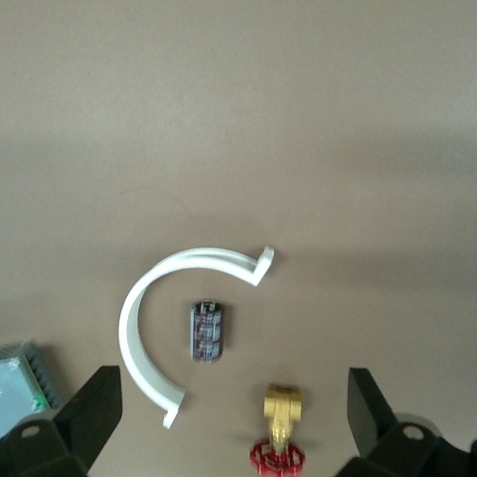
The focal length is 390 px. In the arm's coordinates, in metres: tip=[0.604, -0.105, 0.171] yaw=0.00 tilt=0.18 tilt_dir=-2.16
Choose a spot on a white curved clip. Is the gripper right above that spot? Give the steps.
White curved clip: at (237, 263)
Spot straight below the gripper: (264, 274)
Error right in the image ~ -0.024 m
Error up in the image ~ 0.006 m
Image right, in the arm's axes = (cos(yaw), sin(yaw)) = (cos(0.00), sin(0.00)) = (1.000, 0.000)
Image up, in the arm's axes = (-sin(yaw), cos(yaw)) = (0.000, 1.000)
Move = error right * image right + error up * image up = -0.024 * (1.000, 0.000) + 0.006 * (0.000, 1.000) = (-0.024, 0.006) m
Target = tip + move = (0.604, -0.105) + (-0.024, 0.006) = (0.580, -0.099) m
Length of the move = sqrt((-0.024)**2 + 0.006**2) = 0.025 m
Lined up (within 0.02 m)? 0.025 >= 0.02, so no
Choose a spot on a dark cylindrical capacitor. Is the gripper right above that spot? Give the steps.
Dark cylindrical capacitor: at (208, 337)
Spot straight below the gripper: (264, 274)
Error right in the image ~ -0.049 m
Error up in the image ~ -0.058 m
Image right, in the arm's axes = (cos(yaw), sin(yaw)) = (cos(0.00), sin(0.00)) = (1.000, 0.000)
Image up, in the arm's axes = (-sin(yaw), cos(yaw)) = (0.000, 1.000)
Move = error right * image right + error up * image up = -0.049 * (1.000, 0.000) + (-0.058) * (0.000, 1.000) = (-0.049, -0.058) m
Target = tip + move = (0.604, -0.105) + (-0.049, -0.058) = (0.555, -0.163) m
Length of the move = sqrt((-0.049)**2 + (-0.058)**2) = 0.076 m
Lined up (within 0.02 m)? 0.076 >= 0.02, so no
